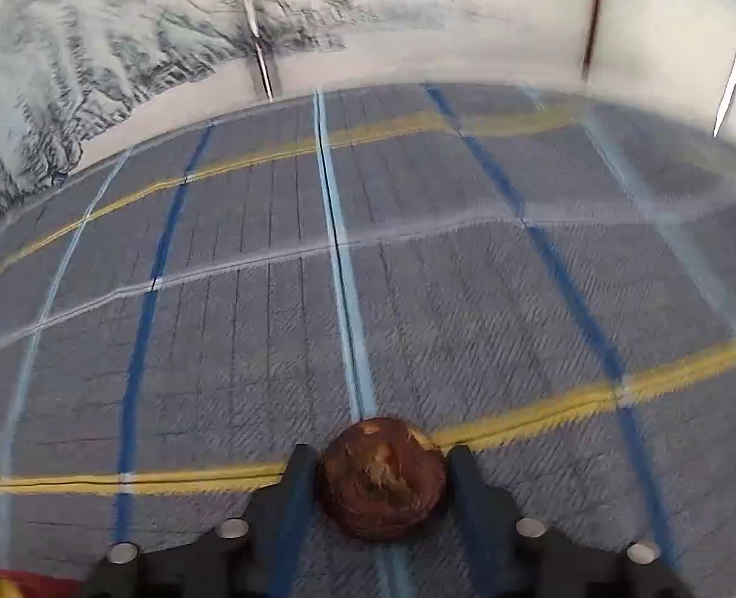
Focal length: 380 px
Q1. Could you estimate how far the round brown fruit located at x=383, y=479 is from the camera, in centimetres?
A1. Its depth is about 10 cm.

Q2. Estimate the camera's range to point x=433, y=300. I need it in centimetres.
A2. Roughly 17 cm.

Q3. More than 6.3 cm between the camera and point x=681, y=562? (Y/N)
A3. Y.

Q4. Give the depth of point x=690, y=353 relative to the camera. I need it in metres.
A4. Point x=690, y=353 sits about 0.14 m away.

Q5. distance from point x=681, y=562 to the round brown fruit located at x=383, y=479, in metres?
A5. Around 0.12 m, point to point.

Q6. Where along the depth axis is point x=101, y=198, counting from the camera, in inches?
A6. Somewhere near 11 in.

